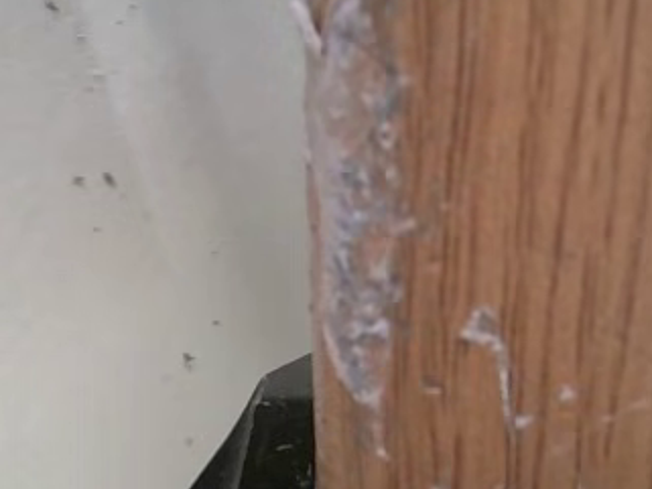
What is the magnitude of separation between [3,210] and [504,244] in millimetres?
137

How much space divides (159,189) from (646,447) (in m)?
0.182

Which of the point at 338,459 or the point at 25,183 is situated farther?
the point at 25,183

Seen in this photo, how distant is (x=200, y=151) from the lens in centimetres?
24.4

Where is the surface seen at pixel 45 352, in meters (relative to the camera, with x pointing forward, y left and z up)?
(0.168, 0.057, -0.022)

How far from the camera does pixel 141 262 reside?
205 millimetres

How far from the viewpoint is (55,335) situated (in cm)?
17.2

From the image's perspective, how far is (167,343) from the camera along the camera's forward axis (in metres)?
0.207

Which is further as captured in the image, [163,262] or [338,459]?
[163,262]

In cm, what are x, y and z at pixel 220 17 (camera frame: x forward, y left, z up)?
(27.8, 3.4, 7.5)

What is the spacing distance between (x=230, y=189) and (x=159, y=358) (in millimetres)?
71

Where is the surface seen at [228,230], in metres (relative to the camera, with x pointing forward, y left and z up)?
(0.249, 0.029, 0.004)

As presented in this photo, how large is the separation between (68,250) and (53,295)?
0.040 feet

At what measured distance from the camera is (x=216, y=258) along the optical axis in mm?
237

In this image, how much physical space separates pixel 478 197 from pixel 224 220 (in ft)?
0.643

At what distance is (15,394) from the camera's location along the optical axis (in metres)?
0.157

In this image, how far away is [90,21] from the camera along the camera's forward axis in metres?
0.211

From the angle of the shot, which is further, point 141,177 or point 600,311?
point 141,177

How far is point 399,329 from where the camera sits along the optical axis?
0.056 meters

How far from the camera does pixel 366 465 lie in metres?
0.057
